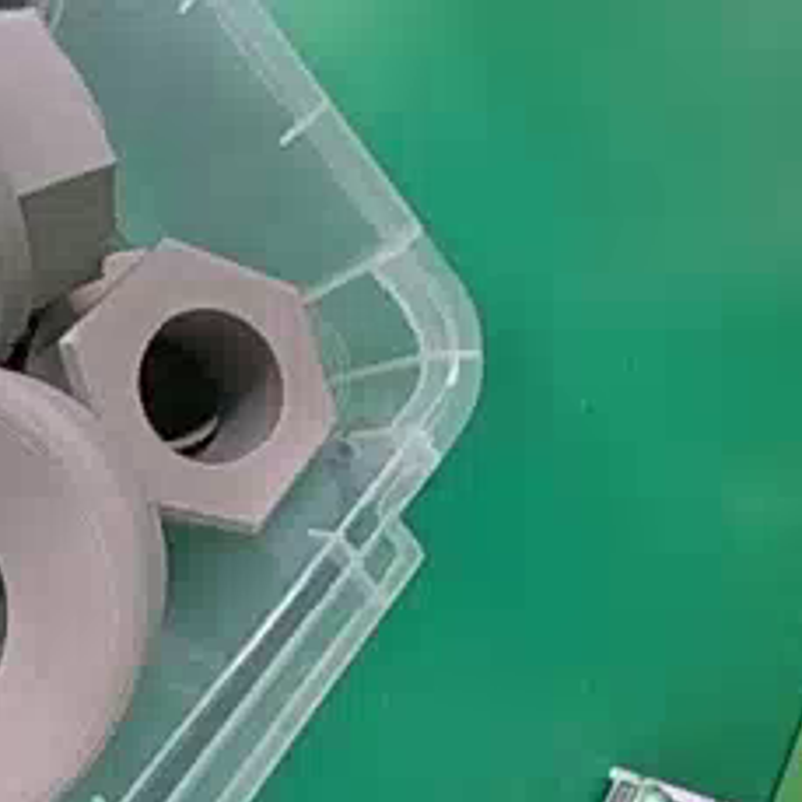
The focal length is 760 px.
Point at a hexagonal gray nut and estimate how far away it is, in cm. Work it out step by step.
Location: (190, 313)
Edge pixels: (116, 287), (299, 471)
Size in the image = √((299 - 116)² + (471 - 287)²) = 260 px
Real size ≈ 8.4 cm
Depth = focal length · real size / size in the image = 760 · 8.4 / 260 = 24.6 cm
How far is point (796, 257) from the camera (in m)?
0.629
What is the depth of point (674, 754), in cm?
48.5
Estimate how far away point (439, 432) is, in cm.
24.2
